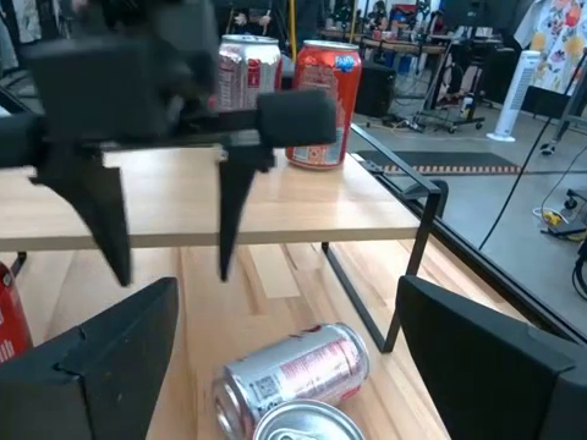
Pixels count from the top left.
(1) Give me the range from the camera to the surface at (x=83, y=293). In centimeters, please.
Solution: 42.2
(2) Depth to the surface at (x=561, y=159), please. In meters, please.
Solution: 3.957
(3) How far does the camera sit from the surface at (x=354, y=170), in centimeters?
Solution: 44.2
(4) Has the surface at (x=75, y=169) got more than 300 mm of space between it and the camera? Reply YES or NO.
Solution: NO.
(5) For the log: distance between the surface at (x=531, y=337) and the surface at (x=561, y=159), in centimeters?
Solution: 464.3
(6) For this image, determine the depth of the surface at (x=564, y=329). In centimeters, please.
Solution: 45.4
